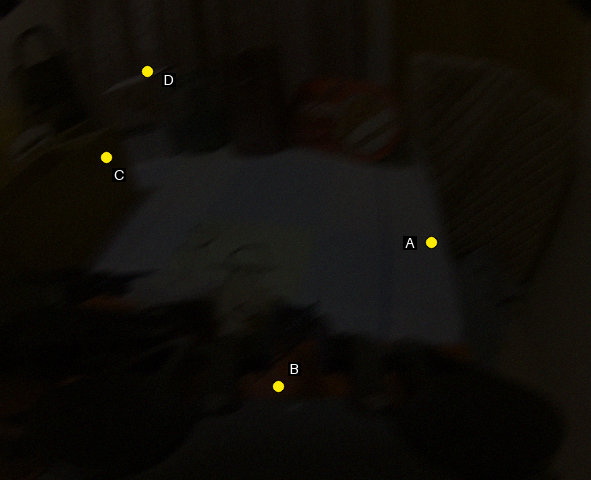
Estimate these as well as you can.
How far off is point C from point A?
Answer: roughly 44 cm
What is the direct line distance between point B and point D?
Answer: Looks like 171 cm.
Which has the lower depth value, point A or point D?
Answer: Closer: point A
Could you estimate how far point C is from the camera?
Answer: Around 31 cm.
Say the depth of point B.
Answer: About 18 cm from the camera.
